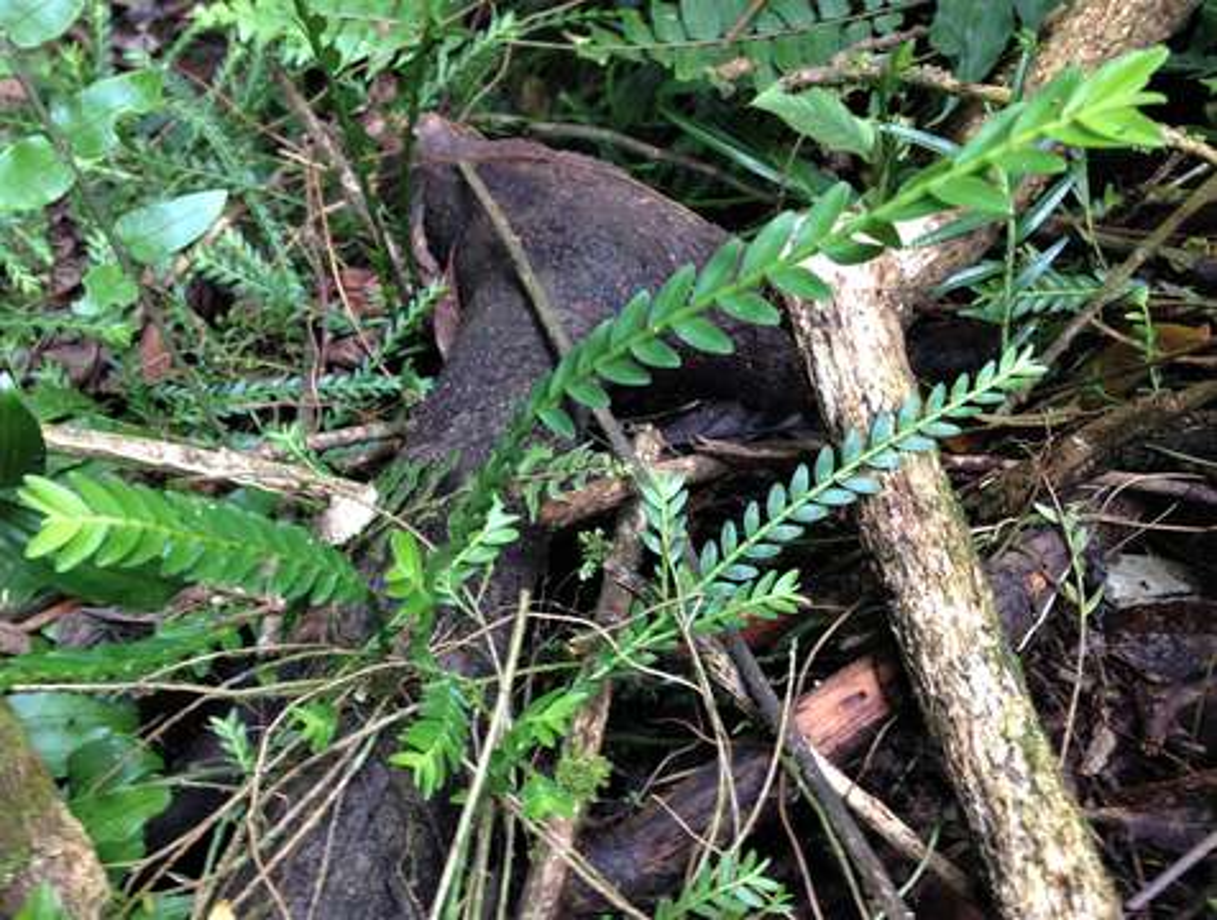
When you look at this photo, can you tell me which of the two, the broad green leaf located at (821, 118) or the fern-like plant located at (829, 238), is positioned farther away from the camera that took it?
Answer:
The broad green leaf
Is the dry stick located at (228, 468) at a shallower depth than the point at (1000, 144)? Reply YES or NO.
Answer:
NO
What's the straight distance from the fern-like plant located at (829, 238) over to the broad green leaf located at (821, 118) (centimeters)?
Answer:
11.5 centimeters
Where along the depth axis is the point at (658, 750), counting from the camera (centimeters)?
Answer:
56.7 centimeters
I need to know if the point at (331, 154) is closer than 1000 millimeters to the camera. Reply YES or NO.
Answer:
YES
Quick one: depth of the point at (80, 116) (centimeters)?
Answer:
55.6 centimeters
